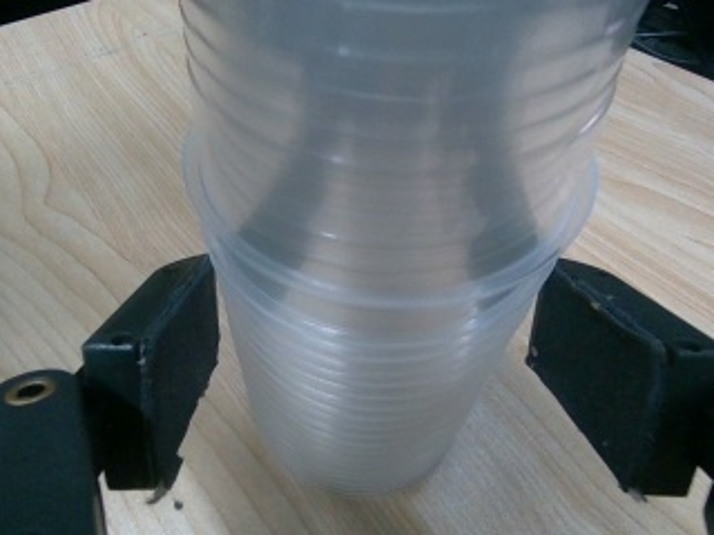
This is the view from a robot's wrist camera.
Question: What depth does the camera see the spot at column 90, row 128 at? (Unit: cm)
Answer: 25.4 cm

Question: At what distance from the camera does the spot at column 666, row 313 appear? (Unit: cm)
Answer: 8.1 cm

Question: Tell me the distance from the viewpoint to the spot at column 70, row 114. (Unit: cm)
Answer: 26.0 cm

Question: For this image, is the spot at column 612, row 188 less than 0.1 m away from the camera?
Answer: no

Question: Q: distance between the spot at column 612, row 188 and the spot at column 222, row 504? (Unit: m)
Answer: 0.223 m

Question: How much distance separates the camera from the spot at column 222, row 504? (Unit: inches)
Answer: 5.6 in

